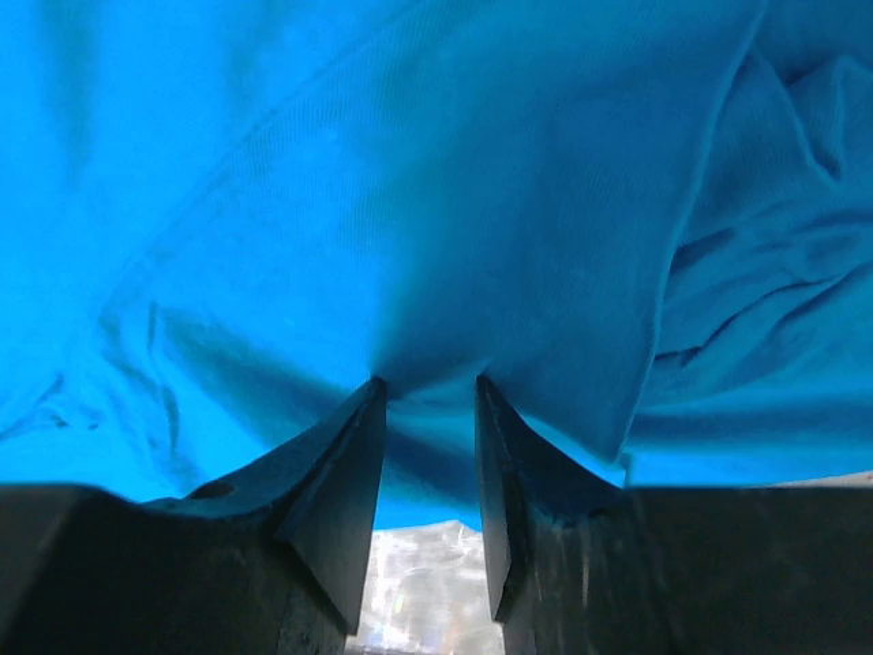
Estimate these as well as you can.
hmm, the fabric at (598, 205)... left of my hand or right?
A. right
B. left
A.
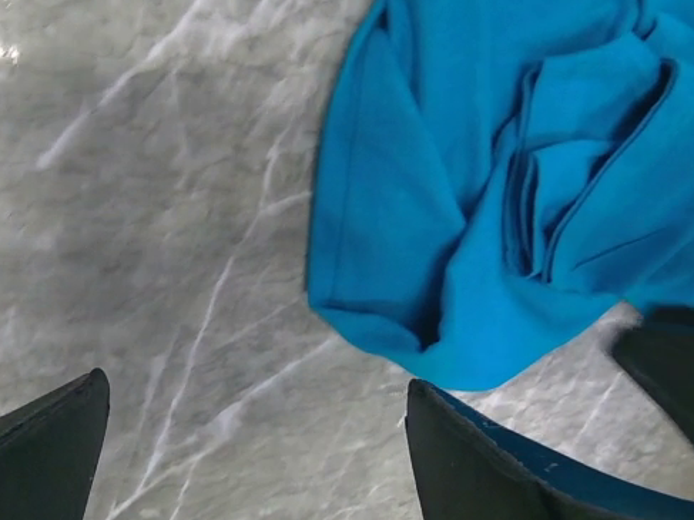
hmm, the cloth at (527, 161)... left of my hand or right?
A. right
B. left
A.
